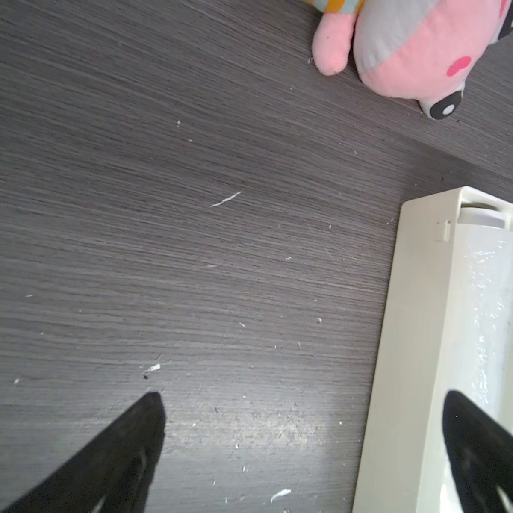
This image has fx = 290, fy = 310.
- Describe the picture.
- A gripper's dark fingers are over a dark wood-grain surface with small white scraps on it, a pink plush toy at the top and a long cream holder with a shiny roll on the right.
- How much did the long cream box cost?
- Can't tell from the photo
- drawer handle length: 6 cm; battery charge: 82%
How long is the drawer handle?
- 6 cm
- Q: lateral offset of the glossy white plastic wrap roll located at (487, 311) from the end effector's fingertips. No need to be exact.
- 14 cm to the right
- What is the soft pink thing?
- A plush toy
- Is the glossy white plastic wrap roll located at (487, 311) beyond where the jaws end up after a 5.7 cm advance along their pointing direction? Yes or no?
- yes
